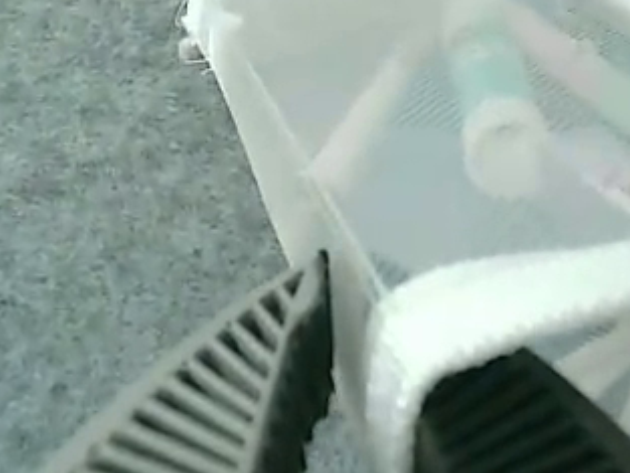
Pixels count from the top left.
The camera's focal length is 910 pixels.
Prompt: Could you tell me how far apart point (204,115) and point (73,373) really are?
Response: approx. 3.4 inches

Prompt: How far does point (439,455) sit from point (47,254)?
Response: approx. 7.8 inches

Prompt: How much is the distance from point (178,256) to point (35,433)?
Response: approx. 2.3 inches

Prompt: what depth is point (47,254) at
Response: approx. 10.7 inches

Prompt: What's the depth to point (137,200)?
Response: approx. 10.9 inches

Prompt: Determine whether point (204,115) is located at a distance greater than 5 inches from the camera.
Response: yes

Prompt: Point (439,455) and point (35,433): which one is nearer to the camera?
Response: point (439,455)

